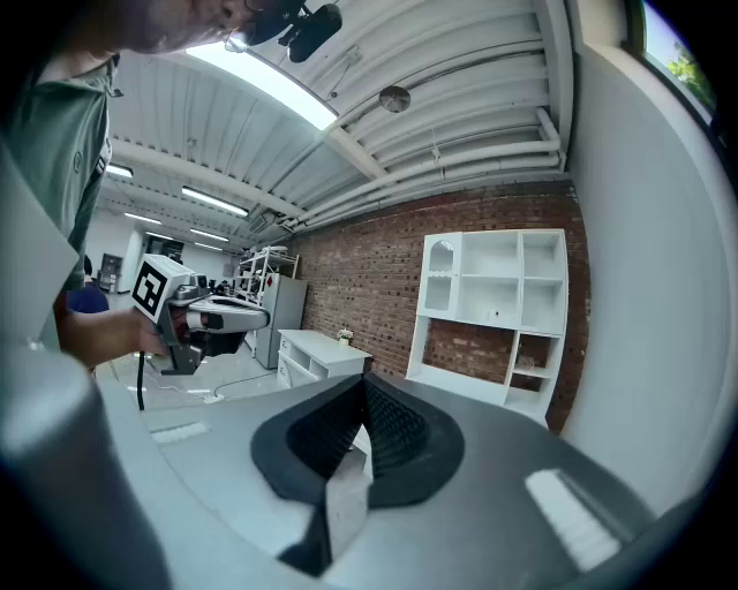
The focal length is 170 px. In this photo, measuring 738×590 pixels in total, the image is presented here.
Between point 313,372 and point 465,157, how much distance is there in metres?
2.34

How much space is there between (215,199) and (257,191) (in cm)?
74.5

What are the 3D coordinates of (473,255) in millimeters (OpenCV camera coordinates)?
(906, -291, 1291)

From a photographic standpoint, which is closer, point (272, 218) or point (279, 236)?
point (272, 218)

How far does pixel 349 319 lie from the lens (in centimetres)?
219.7

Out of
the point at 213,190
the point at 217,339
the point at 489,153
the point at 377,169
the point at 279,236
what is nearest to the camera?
the point at 217,339

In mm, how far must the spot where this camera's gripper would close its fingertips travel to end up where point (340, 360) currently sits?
1567

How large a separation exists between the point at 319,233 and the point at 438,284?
7.974ft

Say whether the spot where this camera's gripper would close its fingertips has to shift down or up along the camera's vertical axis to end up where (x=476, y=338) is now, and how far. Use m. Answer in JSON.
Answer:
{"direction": "down", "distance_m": 0.334}

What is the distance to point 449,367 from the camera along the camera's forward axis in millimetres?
1349

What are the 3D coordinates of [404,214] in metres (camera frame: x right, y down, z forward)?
(0.468, -0.871, 1.896)

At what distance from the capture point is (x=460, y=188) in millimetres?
1475

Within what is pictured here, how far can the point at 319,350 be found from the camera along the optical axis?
169.6cm

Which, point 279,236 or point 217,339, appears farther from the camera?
point 279,236

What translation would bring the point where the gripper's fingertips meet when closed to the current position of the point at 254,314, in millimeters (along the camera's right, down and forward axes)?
(-143, -21, 111)

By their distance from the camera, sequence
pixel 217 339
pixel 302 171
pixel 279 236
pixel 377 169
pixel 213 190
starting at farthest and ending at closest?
pixel 279 236 → pixel 213 190 → pixel 302 171 → pixel 377 169 → pixel 217 339

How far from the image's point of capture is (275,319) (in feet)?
8.14

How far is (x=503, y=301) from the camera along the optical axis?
109.9 cm

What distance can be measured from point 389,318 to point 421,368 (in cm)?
60.8

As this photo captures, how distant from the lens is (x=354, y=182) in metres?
2.21

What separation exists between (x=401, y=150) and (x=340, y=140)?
26.10 inches

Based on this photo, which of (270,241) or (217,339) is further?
(270,241)

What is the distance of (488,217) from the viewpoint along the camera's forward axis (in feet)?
4.25

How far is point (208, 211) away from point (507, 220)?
5826 mm

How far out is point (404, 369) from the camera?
1.61 metres

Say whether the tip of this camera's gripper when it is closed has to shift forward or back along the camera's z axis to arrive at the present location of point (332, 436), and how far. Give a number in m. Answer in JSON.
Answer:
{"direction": "back", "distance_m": 0.030}

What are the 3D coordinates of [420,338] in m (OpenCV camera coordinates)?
(0.467, 0.394, 1.375)
